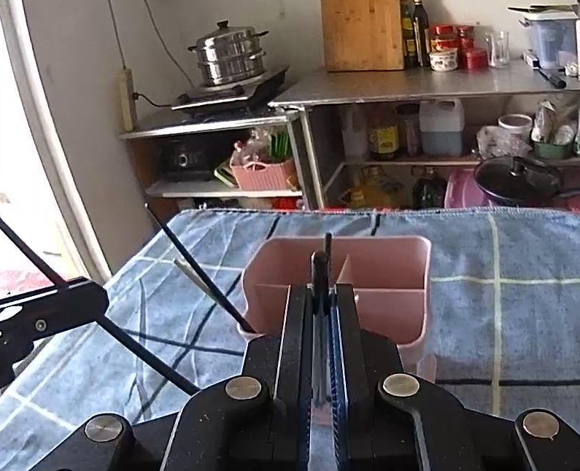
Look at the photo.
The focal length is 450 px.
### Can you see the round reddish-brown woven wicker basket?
No.

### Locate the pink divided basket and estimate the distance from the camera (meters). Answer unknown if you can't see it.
column 392, row 269, 0.38 m

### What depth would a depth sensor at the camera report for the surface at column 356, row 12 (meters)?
1.49

